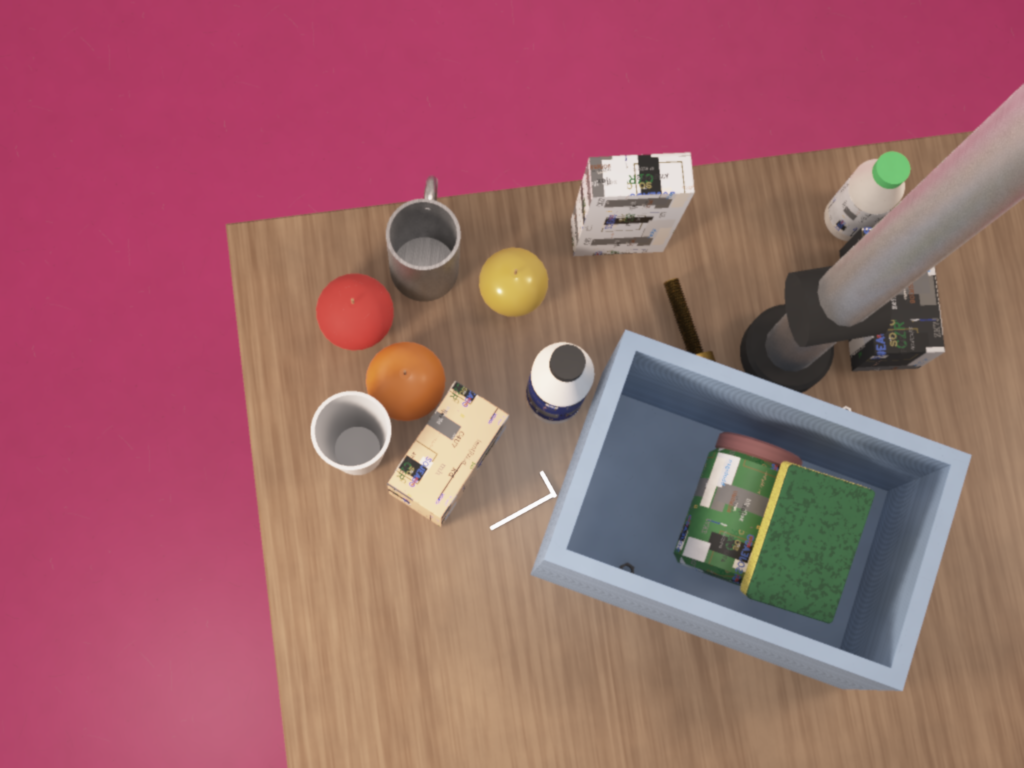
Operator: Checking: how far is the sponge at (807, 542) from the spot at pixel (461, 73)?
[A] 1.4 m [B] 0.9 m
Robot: A
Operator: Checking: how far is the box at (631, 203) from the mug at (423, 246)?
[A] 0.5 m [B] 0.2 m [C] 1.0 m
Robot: B
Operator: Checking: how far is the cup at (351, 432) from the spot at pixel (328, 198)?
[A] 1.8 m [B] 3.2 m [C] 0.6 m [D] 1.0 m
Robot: D
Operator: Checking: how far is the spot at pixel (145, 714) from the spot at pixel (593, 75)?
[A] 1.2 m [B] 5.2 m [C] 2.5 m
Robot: A
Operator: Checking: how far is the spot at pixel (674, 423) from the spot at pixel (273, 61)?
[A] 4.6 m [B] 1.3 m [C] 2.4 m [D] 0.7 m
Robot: B
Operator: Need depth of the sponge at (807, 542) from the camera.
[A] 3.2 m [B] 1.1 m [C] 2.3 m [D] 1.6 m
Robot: B
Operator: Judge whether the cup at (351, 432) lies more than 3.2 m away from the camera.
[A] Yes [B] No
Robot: B
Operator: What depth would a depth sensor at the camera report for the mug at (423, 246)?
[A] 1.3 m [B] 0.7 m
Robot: A
